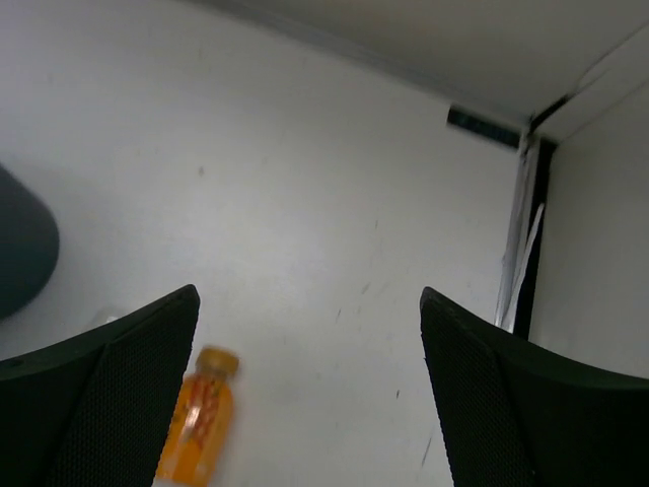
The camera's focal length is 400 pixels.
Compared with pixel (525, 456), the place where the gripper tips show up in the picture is higher.
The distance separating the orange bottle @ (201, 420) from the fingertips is 24 cm.
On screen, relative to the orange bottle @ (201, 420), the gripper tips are higher.
